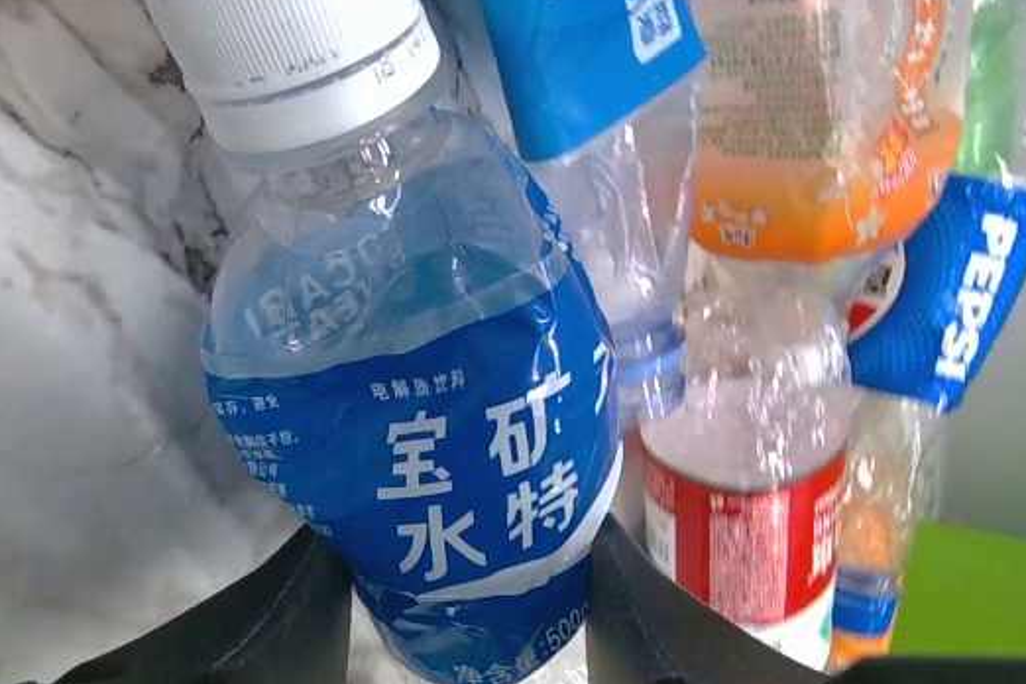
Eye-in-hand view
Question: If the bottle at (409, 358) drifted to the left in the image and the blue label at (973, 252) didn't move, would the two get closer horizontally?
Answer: no

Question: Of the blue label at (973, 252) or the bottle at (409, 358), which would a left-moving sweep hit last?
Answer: the bottle

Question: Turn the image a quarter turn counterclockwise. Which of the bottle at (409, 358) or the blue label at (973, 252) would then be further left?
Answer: the blue label

